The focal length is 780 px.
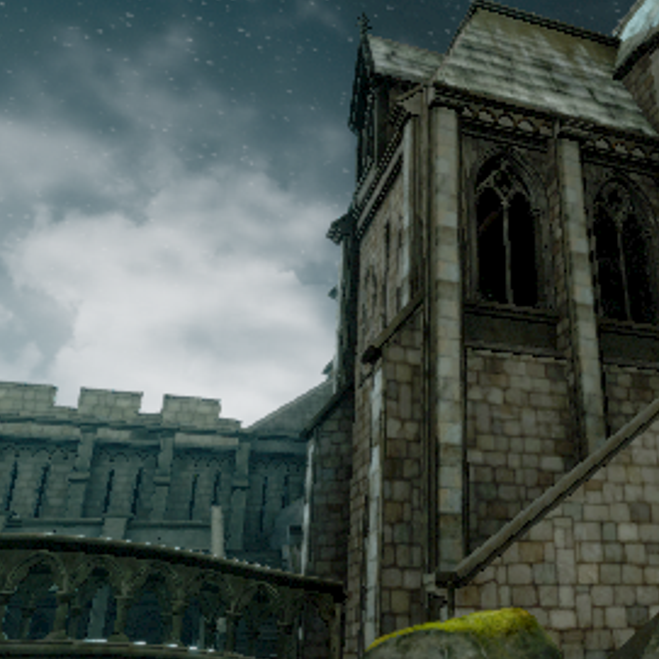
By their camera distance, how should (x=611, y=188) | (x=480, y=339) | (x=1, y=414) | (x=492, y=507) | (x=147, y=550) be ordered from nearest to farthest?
(x=147, y=550)
(x=492, y=507)
(x=480, y=339)
(x=611, y=188)
(x=1, y=414)

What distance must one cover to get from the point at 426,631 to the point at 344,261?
16.2m

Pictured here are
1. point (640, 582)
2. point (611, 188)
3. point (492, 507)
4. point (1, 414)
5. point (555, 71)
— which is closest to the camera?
point (640, 582)

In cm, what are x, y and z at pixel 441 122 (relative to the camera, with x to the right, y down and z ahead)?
(265, -479, 1748)

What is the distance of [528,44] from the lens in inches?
870

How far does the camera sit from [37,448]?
32.1 metres

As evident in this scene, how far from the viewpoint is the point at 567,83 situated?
68.1 feet

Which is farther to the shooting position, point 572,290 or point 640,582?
point 572,290

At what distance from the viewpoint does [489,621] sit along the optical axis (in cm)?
897

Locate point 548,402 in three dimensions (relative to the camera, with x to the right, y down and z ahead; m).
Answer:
(4.72, 1.53, 16.07)

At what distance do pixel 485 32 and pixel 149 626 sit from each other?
23.6 metres

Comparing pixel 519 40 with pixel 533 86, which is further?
pixel 519 40

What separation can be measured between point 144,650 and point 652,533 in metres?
8.18

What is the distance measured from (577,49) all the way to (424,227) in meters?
10.7

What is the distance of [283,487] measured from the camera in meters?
33.3

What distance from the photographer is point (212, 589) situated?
1395 cm

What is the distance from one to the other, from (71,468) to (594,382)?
22.2 m

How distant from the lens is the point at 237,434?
33141 millimetres

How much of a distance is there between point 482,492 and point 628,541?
3.12m

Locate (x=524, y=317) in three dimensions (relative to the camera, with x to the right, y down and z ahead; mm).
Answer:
(4427, -301, 16917)

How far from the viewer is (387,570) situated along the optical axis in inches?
561

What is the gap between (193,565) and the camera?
36.3 ft

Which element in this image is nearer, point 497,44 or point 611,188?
point 611,188
